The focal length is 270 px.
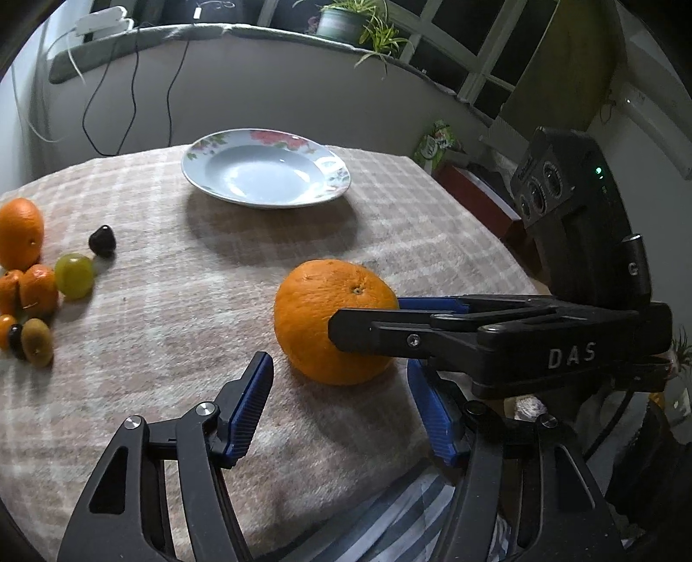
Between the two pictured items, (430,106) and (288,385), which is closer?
(288,385)

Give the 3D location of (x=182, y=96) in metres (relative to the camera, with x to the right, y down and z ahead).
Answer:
(-0.347, -0.416, 0.391)

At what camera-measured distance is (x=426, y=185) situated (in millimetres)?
425

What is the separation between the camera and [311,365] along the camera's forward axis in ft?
0.41

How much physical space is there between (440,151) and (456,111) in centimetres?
21.2

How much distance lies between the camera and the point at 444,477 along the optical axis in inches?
5.79

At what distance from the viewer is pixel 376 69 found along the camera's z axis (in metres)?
0.55

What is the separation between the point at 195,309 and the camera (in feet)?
0.51

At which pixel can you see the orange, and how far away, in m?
[310,317], 0.124 m

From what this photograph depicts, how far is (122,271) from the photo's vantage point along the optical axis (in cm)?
15.1

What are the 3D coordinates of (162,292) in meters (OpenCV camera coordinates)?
(-0.124, 0.004, 0.155)

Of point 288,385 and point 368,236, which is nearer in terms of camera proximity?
point 288,385

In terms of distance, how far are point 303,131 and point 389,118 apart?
28.9cm

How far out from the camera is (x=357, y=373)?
5.05 inches

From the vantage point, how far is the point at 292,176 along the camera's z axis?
285mm

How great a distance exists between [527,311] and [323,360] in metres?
0.09

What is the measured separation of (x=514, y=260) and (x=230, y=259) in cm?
38.9

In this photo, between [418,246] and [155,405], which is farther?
[418,246]
